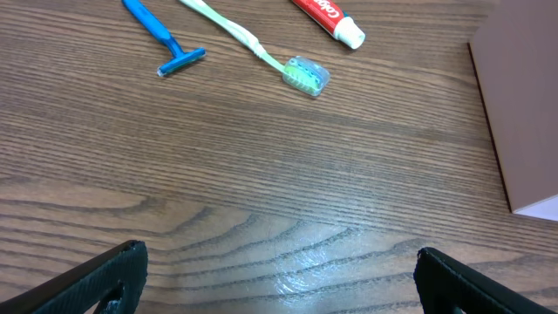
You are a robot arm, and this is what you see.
If the blue razor at pixel (183, 58) started tipping sideways toward the toothpaste tube at pixel (345, 33), which side of the blue razor at pixel (183, 58), left or right as the camera sees it, would need a brace? right
Would telling the robot to swing its gripper leftward in the camera frame send it toward it or away from it, with respect to the blue razor at pixel (183, 58)? toward it
